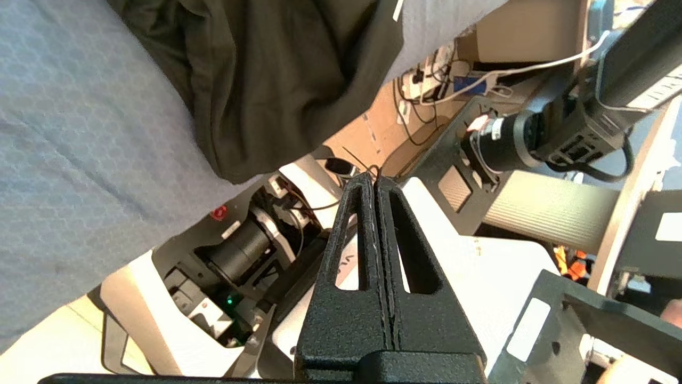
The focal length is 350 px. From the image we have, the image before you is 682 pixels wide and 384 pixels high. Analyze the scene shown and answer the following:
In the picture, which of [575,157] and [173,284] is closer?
[575,157]

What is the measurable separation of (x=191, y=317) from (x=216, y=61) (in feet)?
1.853

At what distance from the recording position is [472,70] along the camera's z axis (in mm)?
1250

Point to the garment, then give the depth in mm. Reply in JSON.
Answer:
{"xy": [276, 80], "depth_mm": 241}

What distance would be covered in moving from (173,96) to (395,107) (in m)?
1.085

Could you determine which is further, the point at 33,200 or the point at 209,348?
the point at 209,348

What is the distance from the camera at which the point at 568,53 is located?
993 millimetres

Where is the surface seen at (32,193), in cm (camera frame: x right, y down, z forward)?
(-16.0, -0.2, 17.8)

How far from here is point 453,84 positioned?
51.74 inches

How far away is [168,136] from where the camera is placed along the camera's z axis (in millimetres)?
219

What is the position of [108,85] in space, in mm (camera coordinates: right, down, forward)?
(-128, -61, 188)

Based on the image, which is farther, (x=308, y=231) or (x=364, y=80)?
(x=308, y=231)

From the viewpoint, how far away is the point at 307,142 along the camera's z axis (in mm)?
265

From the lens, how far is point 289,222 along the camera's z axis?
0.798 meters

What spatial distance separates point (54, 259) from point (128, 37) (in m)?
0.134

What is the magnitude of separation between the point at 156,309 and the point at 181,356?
4.51 inches

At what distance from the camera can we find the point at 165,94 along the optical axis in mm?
210

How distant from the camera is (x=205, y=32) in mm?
193
